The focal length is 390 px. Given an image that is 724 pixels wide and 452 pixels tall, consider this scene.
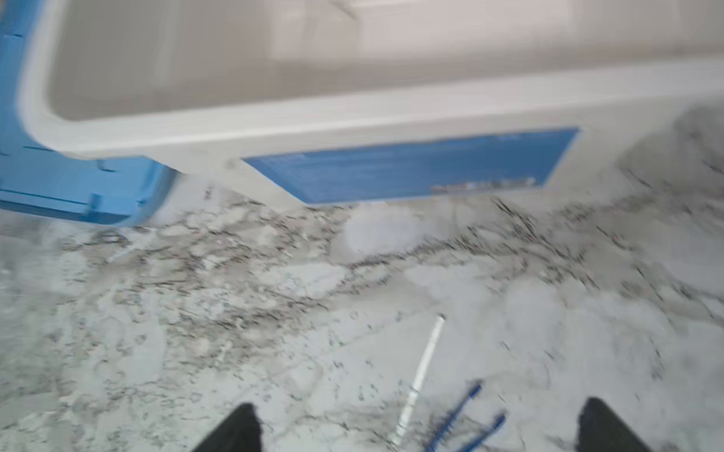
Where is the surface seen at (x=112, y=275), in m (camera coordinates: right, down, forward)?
(-0.207, 0.038, 0.363)

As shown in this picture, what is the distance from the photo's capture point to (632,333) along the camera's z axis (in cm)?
25.2

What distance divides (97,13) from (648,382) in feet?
1.25

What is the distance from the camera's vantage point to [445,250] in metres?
0.30

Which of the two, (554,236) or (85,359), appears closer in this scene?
(554,236)

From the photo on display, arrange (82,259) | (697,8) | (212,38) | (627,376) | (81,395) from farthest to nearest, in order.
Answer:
(82,259) → (81,395) → (212,38) → (627,376) → (697,8)

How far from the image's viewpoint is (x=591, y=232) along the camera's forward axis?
10.71 inches

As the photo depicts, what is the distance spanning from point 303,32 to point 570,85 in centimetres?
30.7

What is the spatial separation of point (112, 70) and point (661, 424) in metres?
0.38

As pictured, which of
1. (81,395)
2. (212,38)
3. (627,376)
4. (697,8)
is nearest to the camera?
(697,8)

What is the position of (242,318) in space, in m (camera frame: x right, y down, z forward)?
(-0.091, 0.067, 0.325)

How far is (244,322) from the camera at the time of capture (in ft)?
1.06

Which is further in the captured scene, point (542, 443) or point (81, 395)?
point (81, 395)

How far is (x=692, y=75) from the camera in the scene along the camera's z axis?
118 mm

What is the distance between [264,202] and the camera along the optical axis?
321mm

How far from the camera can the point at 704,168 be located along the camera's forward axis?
0.26 meters

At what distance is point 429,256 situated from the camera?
299 mm

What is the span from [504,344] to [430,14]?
276 millimetres

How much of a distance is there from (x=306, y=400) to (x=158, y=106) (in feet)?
0.68

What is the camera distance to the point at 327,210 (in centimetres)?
32.9

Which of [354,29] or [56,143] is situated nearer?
[56,143]

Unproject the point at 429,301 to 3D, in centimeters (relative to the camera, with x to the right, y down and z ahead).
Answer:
(5.2, 5.2, 29.2)

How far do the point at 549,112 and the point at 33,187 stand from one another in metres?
0.45
